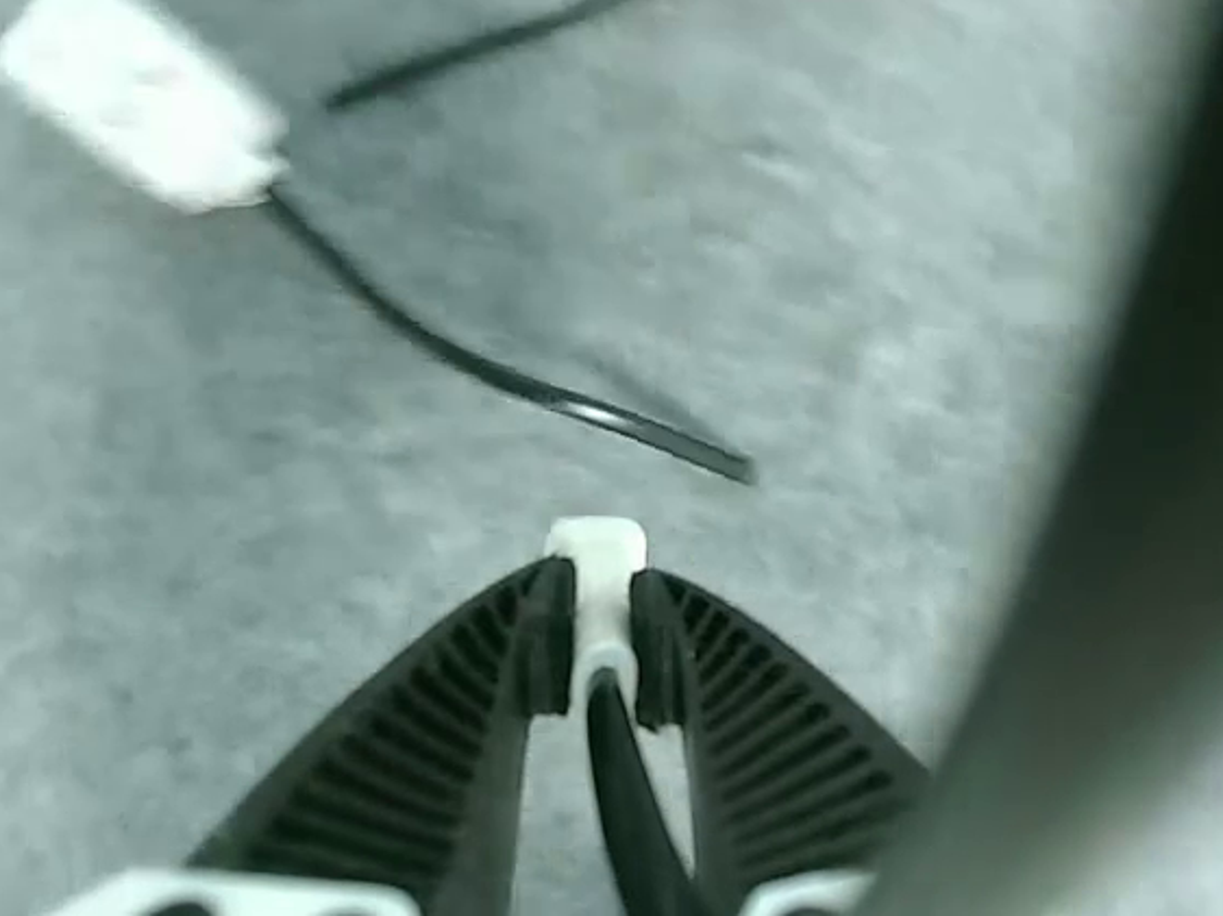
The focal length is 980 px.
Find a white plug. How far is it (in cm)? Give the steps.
Location: (92, 55)
Opposite edges: (29, 5), (265, 190)
Size in pixels = √((265 − 29)² + (190 − 5)²) = 300 px
True size ≈ 6.6 cm
Distance from the camera = focal length × true size ÷ size in pixels = 980 × 6.6 ÷ 300 = 21.6 cm
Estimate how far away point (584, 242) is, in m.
0.22
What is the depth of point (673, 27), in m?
0.22
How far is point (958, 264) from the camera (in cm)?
21.8
